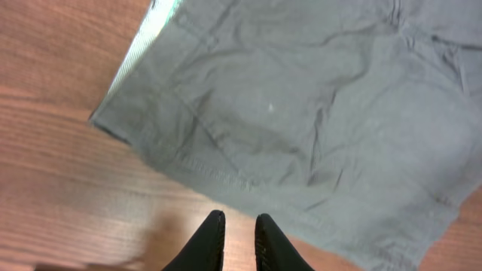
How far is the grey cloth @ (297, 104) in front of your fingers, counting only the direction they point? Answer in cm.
about 21.1 centimeters
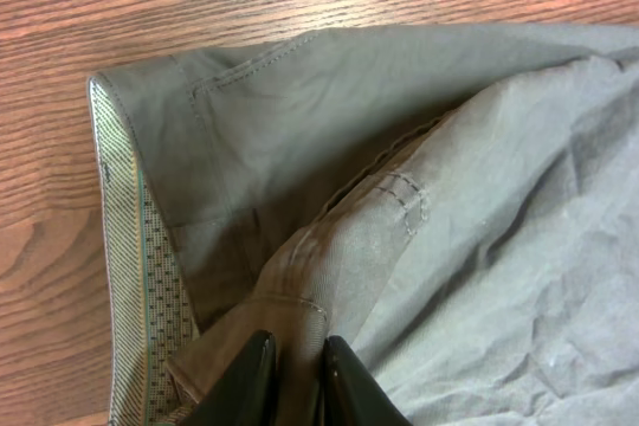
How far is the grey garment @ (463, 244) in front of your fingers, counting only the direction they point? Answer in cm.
about 11.5 centimeters
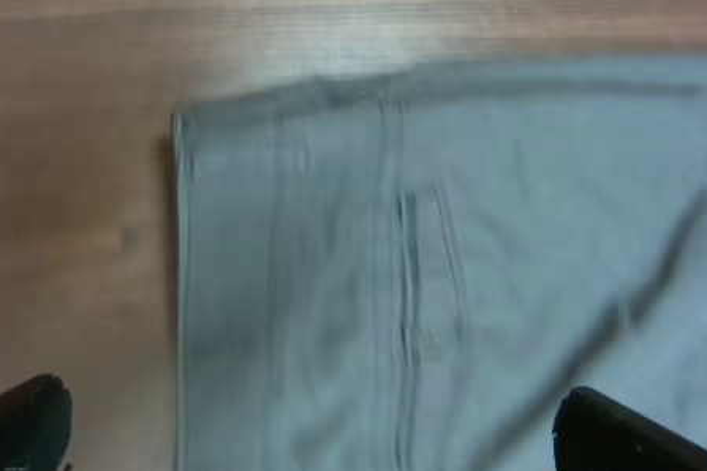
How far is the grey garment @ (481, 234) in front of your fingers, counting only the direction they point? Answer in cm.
about 13.6 centimeters
